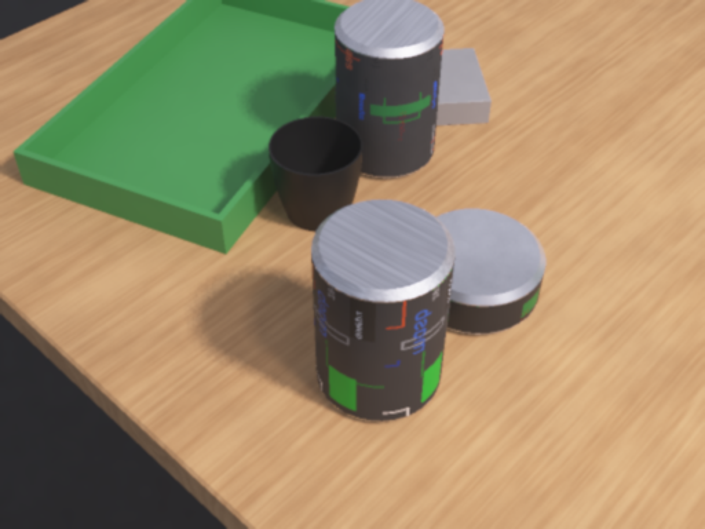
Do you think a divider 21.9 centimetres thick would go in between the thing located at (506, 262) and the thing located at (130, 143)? No
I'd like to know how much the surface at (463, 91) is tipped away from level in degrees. 0
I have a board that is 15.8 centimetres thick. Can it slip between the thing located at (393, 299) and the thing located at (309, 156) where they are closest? No
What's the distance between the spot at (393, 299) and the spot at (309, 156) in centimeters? 22.8
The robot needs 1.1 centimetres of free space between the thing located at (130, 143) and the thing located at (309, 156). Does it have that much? No
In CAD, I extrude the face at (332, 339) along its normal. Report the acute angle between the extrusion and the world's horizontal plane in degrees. 0
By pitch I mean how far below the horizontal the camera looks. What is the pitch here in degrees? 46
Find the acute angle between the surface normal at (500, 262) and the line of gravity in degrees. 0
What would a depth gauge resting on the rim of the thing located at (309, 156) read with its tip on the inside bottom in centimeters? 5.7
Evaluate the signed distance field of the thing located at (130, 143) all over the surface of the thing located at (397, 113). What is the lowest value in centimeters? 1.6
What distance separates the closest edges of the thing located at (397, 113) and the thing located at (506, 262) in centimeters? 7.2
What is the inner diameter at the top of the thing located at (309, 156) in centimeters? 6.0
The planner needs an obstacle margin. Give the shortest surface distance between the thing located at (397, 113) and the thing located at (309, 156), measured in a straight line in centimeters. 1.5
